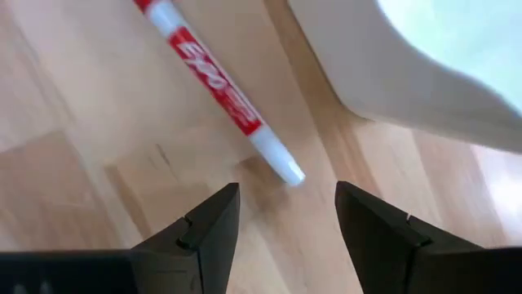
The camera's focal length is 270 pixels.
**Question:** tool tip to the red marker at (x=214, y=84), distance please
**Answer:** 0.055 meters

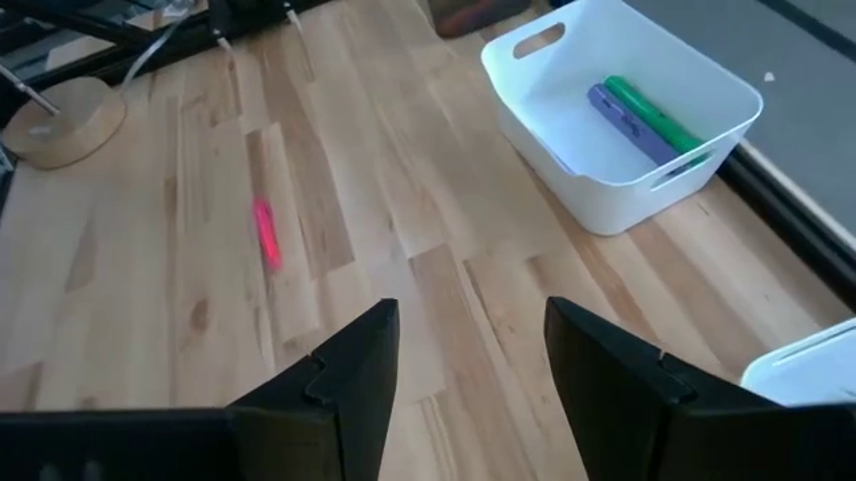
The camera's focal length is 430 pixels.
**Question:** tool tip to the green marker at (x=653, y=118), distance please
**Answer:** 0.350 meters

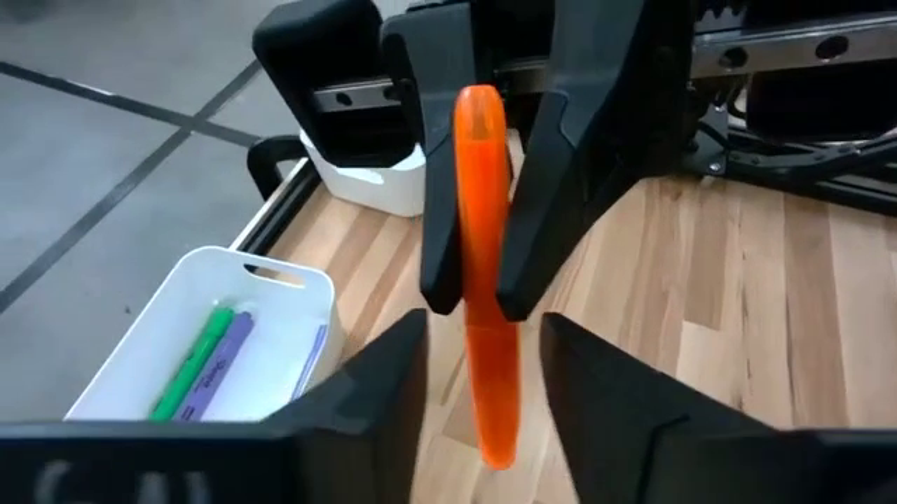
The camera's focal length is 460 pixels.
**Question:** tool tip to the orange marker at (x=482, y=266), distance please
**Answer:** 0.022 meters

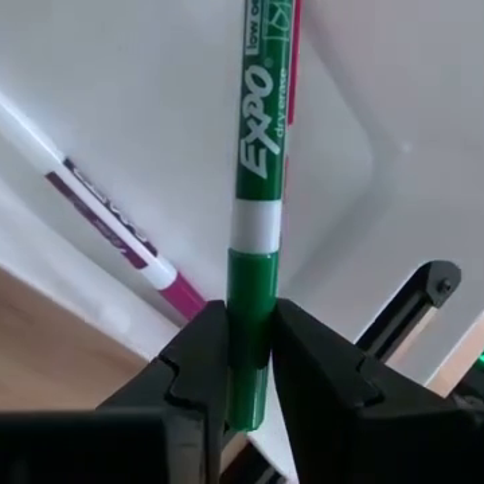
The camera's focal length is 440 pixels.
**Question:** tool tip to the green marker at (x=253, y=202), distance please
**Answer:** 0.034 meters

